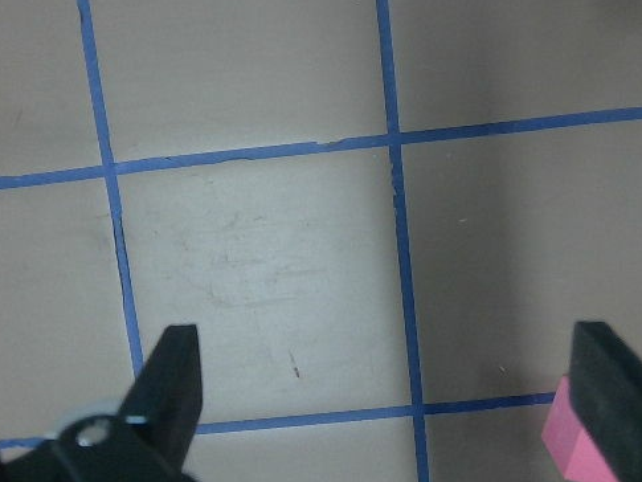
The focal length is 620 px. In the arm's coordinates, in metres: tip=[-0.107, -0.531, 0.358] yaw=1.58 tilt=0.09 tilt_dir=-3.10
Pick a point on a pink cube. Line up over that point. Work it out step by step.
Pink cube: pixel (572, 448)
Going straight down, the gripper lands at: (366, 181)
Gap right in the image ≈ 0.159 m
Gap up in the image ≈ -0.205 m
Image right, in the arm's axes = (cos(yaw), sin(yaw)) = (cos(1.58), sin(1.58)) = (-0.009, 1.000)
Image up, in the arm's axes = (-sin(yaw), cos(yaw)) = (-1.000, -0.009)
Move = gap right · image right + gap up · image up = 0.159 · (-0.009, 1.000) + (-0.205) · (-1.000, -0.009) = (0.204, 0.161) m
Target = tip + move = (-0.107, -0.531) + (0.204, 0.161) = (0.097, -0.370) m
Length of the move = √(0.204² + 0.161²) = 0.260 m
Lined up before moving (within 0.02 m)? 0.260 ≥ 0.02, so no
